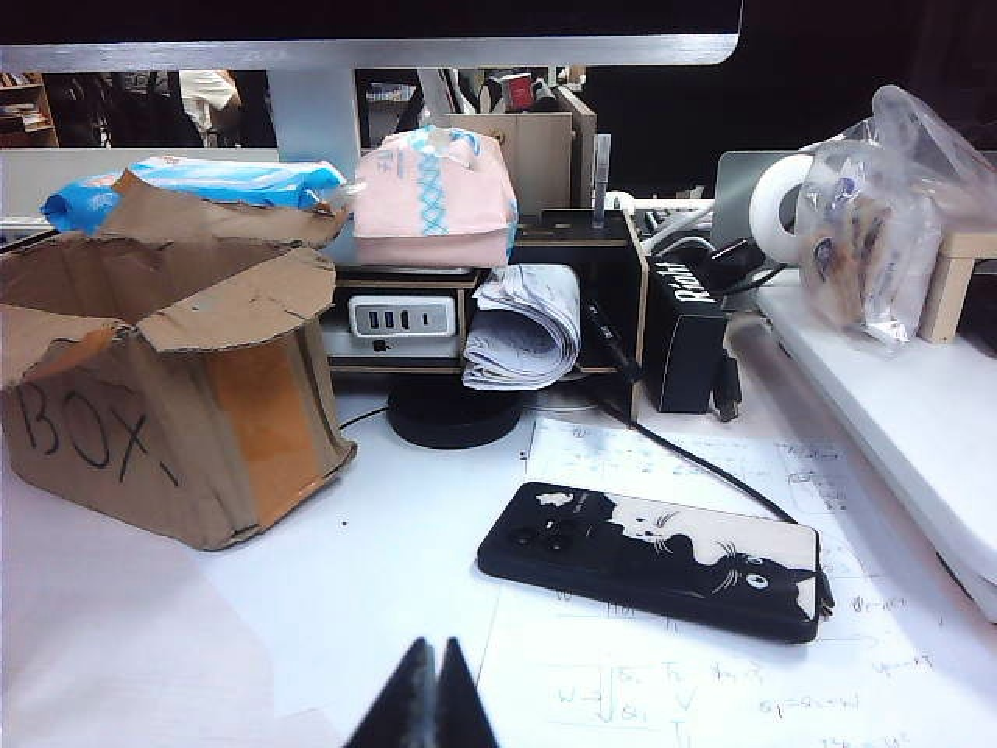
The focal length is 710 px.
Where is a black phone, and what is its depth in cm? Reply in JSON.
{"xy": [739, 572], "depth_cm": 34.9}
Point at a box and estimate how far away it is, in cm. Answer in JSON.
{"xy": [172, 405], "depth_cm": 35.2}
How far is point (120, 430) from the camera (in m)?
0.388
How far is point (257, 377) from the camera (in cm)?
38.3
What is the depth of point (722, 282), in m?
0.684
